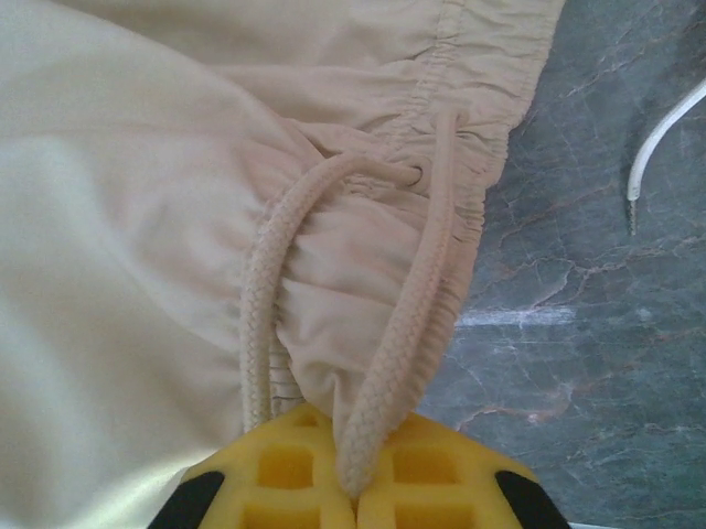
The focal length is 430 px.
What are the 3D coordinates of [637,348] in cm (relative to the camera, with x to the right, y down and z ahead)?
(14.6, 4.6, 22.3)

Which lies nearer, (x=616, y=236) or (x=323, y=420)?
(x=323, y=420)

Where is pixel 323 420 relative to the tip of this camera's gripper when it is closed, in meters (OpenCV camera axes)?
(-0.007, -0.006, -0.013)

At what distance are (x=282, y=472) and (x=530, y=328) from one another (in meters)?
0.197

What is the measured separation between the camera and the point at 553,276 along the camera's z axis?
22.5 cm

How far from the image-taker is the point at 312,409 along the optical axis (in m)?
0.086

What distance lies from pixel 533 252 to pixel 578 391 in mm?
85

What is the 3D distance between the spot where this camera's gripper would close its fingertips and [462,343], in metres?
0.170

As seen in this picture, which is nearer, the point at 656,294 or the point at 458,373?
the point at 656,294

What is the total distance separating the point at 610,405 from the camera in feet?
0.772

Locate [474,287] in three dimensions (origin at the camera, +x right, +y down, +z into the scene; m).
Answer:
(0.065, 0.015, 0.240)

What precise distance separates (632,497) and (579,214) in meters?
0.171

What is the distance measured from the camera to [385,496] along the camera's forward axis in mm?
58

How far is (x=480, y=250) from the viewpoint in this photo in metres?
0.234

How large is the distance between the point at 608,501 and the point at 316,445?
0.263 metres

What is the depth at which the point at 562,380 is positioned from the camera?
240mm

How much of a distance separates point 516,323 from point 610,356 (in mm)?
50

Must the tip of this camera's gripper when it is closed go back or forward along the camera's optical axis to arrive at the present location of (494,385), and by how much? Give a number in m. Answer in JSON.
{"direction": "forward", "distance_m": 0.160}

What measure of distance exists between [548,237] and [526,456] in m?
0.137

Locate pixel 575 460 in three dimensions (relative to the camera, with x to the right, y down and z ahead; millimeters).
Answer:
(128, 117, 251)

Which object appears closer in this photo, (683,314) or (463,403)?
(683,314)

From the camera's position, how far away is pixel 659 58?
18.6 cm

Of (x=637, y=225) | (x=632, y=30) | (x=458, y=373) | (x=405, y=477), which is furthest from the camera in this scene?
(x=458, y=373)

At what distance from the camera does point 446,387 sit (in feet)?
0.863

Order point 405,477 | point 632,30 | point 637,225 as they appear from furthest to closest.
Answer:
point 637,225, point 632,30, point 405,477

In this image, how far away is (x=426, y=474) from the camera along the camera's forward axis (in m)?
0.072

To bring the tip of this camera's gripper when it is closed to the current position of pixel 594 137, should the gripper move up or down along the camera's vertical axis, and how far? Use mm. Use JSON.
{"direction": "up", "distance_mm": 94}
